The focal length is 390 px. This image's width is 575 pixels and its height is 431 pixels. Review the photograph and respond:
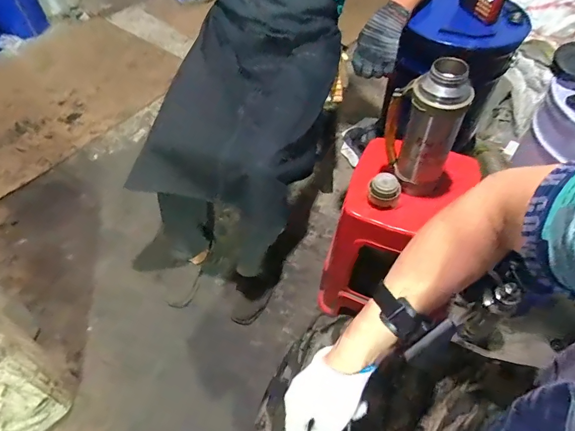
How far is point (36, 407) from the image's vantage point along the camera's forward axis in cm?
92.4

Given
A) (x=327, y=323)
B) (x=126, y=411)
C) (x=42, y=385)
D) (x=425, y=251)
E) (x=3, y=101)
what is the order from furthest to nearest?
(x=3, y=101) > (x=126, y=411) > (x=42, y=385) > (x=327, y=323) > (x=425, y=251)

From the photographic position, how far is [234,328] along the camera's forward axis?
118.3cm

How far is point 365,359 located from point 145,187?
0.768 m

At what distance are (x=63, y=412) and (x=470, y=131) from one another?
5.332ft

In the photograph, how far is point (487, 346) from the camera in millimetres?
1154

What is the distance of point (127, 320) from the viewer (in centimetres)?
122.5

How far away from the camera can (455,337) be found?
1172 mm

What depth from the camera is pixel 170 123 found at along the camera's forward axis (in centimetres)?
100.7

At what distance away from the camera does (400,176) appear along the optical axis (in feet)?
2.860

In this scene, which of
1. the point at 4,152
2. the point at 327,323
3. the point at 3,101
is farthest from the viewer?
the point at 3,101

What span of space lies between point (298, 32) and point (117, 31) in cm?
183.4

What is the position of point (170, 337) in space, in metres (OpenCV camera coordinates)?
(-0.361, 0.375, 1.190)

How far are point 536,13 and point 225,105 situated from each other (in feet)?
4.478

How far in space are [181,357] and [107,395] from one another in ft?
0.719

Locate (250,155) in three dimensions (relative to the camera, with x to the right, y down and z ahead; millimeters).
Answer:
(-107, -173, 1119)

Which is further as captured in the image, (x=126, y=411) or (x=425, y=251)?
(x=126, y=411)

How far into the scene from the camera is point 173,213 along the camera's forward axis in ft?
4.001

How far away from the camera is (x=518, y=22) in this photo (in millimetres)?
888

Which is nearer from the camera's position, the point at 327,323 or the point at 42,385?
the point at 327,323

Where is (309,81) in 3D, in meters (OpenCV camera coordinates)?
(0.064, -0.385, 1.112)

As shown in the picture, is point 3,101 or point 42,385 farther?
point 3,101

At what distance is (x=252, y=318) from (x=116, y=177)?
95.1 cm
